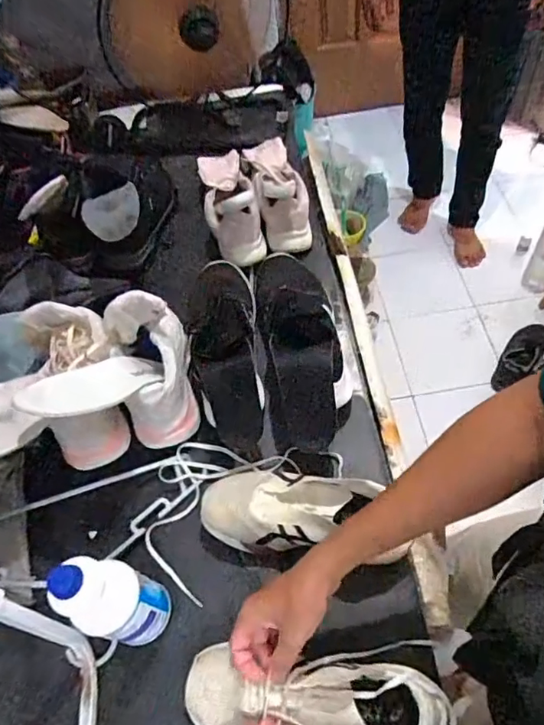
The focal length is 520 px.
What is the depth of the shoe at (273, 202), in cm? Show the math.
Opposite edges: (266, 140), (298, 253)
True span parallel to the image plane ≈ 20.8 cm
Span in pixels = √((298 − 266)² + (253 − 140)²) = 117 px
Distance from the camera = focal length × true span ÷ span in pixels = 520 × 20.8 ÷ 117 = 92.4 cm
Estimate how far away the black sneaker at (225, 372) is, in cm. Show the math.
Opposite edges: (220, 260), (240, 457)
True span parallel to the image plane ≈ 28.8 cm
Span in pixels = √((240 − 220)² + (457 − 260)²) = 198 px
Distance from the camera = focal length × true span ÷ span in pixels = 520 × 28.8 ÷ 198 = 75.6 cm
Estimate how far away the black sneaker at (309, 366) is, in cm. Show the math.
Opposite edges: (292, 256), (315, 453)
True span parallel to the image plane ≈ 29.0 cm
Span in pixels = √((315 − 292)² + (453 − 256)²) = 198 px
Distance from the camera = focal length × true span ÷ span in pixels = 520 × 29.0 ÷ 198 = 76.2 cm
